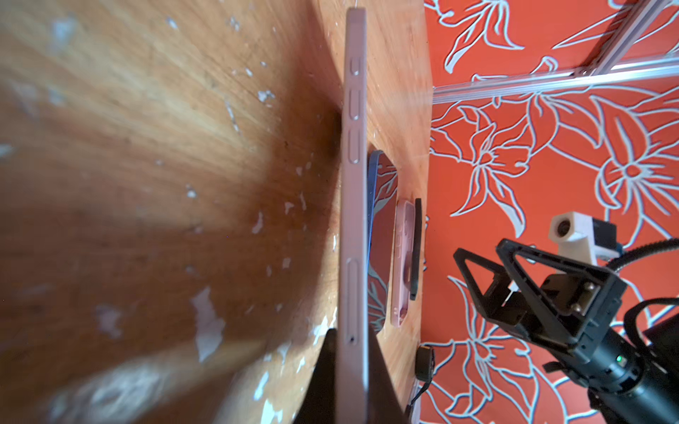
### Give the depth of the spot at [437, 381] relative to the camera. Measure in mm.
About 637 mm

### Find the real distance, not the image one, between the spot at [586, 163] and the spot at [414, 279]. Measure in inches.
About 23.0 in

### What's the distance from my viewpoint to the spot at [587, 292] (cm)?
About 22.2 cm

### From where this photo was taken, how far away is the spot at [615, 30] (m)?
About 0.504 m

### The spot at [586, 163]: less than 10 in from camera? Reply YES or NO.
NO

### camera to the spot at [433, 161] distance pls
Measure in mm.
About 738 mm

